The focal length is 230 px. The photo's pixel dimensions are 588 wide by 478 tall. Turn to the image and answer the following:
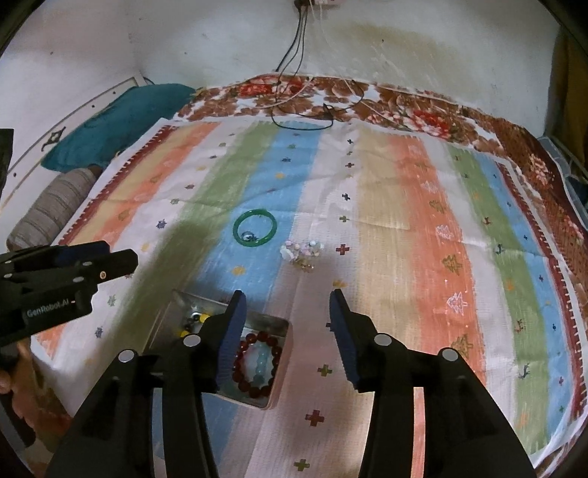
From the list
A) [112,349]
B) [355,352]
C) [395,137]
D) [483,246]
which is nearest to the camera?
[355,352]

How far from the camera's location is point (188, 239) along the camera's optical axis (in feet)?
1.187

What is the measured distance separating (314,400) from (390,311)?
145 mm

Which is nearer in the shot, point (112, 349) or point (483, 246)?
point (112, 349)

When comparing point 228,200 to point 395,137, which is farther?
point 395,137

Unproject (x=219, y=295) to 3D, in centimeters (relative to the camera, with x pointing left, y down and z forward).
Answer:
(10.1, 7.7, 29.6)

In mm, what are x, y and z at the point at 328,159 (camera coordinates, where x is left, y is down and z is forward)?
(-78, -178, 492)

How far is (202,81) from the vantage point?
854mm

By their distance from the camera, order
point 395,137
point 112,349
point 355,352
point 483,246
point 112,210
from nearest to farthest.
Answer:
point 355,352
point 112,349
point 483,246
point 112,210
point 395,137

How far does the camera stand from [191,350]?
0.069 m

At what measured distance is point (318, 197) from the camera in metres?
0.406

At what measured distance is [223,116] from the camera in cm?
70.2

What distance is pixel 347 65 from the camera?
0.704m

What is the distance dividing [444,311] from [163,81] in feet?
4.636

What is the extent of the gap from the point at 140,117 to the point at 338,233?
2.737 feet

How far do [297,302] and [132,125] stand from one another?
0.837 metres

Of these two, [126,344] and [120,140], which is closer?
[126,344]

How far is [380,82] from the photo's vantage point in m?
0.714

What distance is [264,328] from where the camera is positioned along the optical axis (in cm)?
24.2

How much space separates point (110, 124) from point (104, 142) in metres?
0.100

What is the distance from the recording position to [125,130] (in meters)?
0.588

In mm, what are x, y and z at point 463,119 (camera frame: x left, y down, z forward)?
(-644, -455, 609)

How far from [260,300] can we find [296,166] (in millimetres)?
304
